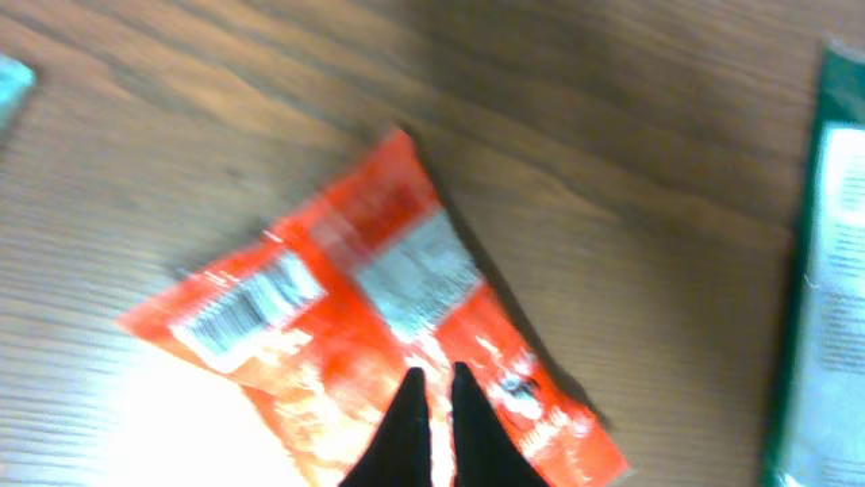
> In the camera on the hand, the mint-green packet seen at (815, 452) is how much up or down from the gripper center line?
0.105 metres down.
> What's the distance from the claw tips to the red packet seen at (356, 299)?
0.055 metres.
> how far forward must the claw go to be level with the mint-green packet seen at (815, 452)
0.076 metres.
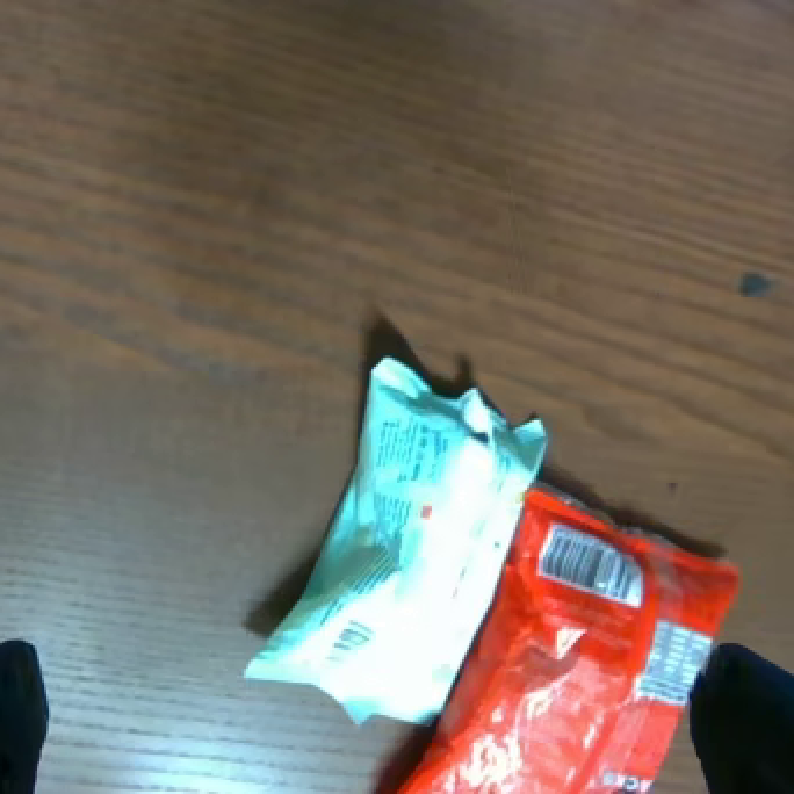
> What's the distance from the claw tips to the narrow red stick pack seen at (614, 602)?
0.224 metres.
